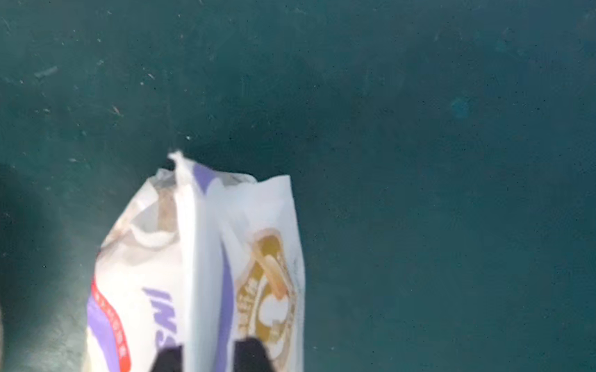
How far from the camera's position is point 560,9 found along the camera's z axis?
0.33 metres

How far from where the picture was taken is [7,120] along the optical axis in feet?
0.81

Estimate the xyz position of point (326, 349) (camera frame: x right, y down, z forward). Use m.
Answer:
(0.013, 0.086, 0.295)

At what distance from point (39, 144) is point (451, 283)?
0.26 metres

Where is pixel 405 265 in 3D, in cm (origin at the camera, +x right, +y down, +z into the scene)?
(5.9, 4.1, 30.7)

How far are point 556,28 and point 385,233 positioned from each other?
0.544 ft

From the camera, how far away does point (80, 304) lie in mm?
260

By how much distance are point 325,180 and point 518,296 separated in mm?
130

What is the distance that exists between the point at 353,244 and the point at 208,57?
137mm

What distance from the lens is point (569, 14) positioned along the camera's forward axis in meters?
0.33

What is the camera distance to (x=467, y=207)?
0.32 meters

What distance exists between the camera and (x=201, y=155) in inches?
10.87

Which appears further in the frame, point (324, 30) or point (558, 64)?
point (558, 64)

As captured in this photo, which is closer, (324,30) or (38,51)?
(38,51)

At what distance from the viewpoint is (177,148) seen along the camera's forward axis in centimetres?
27.3

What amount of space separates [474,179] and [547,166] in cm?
4.6

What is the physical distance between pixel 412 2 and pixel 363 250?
0.15 metres

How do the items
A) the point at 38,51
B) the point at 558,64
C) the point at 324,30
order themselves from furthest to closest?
the point at 558,64, the point at 324,30, the point at 38,51

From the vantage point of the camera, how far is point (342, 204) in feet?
0.98

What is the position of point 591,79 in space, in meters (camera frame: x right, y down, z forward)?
(0.179, -0.066, 0.336)

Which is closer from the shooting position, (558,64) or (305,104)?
(305,104)

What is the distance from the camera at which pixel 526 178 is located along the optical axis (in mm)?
325

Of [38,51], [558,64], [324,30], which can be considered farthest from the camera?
[558,64]
